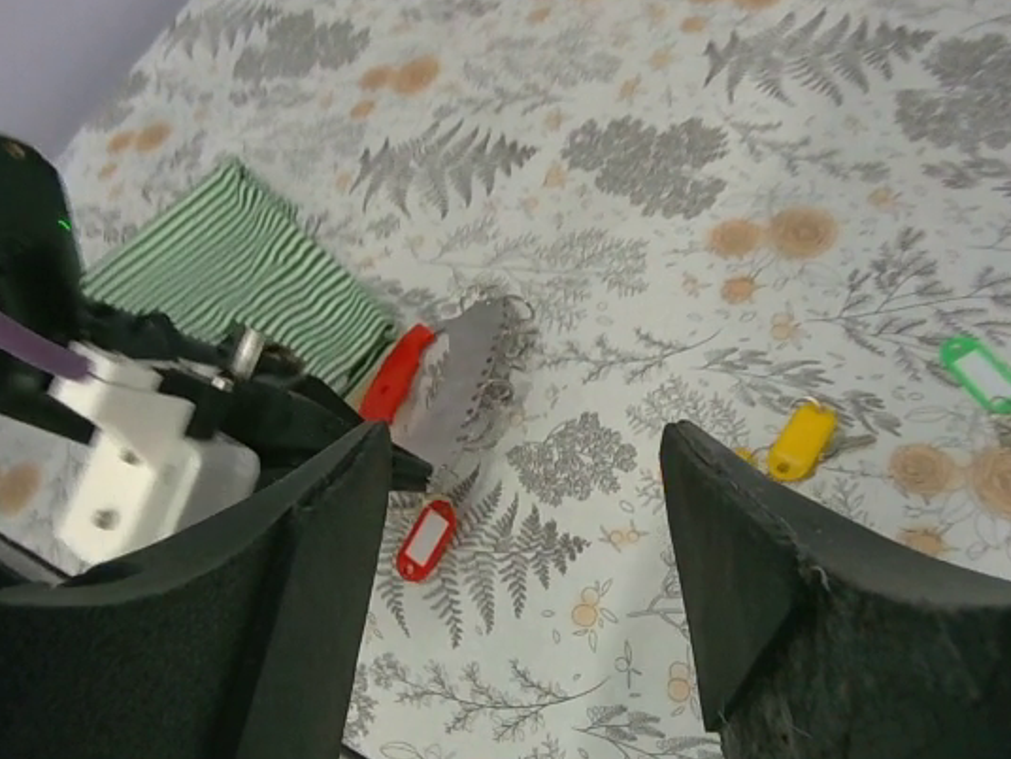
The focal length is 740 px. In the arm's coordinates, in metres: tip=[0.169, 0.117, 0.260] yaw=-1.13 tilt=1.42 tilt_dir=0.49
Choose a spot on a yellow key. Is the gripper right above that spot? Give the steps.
Yellow key: at (802, 442)
Spot straight below the gripper: (684, 638)
Error right in the picture ≈ 0.071 m
Error up in the picture ≈ 0.092 m
Picture right, in the arm's axes = (cos(yaw), sin(yaw)) = (cos(-1.13), sin(-1.13)) = (0.427, -0.904)
Picture up, in the arm's axes = (-sin(yaw), cos(yaw)) = (0.904, 0.427)
Move = error right × picture right + error up × picture up = 0.071 × (0.427, -0.904) + 0.092 × (0.904, 0.427) = (0.113, -0.025) m
Target = tip + move = (0.169, 0.117) + (0.113, -0.025) = (0.282, 0.092) m
Length of the move = √(0.113² + (-0.025)²) = 0.116 m
Lined up (within 0.02 m)? 0.116 ≥ 0.02, so no
